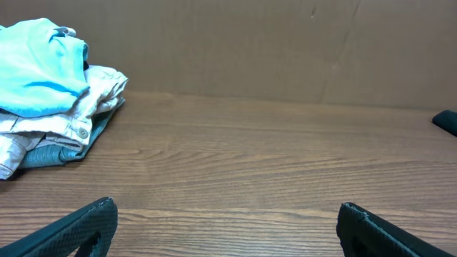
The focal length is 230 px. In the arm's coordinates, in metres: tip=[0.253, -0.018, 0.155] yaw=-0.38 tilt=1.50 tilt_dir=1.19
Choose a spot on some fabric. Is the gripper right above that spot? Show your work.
Fabric: pixel (43, 54)
Spot straight below the gripper: below the picture
Error right in the picture ≈ -0.261 m
Error up in the picture ≈ 0.264 m
Picture right, in the arm's axes = (cos(yaw), sin(yaw)) = (cos(-0.38), sin(-0.38)) = (0.929, -0.371)
Picture up, in the arm's axes = (-sin(yaw), cos(yaw)) = (0.371, 0.929)
Move = error right · picture right + error up · picture up = -0.261 · (0.929, -0.371) + 0.264 · (0.371, 0.929) = (-0.145, 0.342) m
New position = tip + move = (0.253, -0.018) + (-0.145, 0.342) = (0.108, 0.324) m
Distance to move = √((-0.145)² + 0.342²) = 0.371 m
Lined up (within 0.02 m)? 0.371 ≥ 0.02, so no
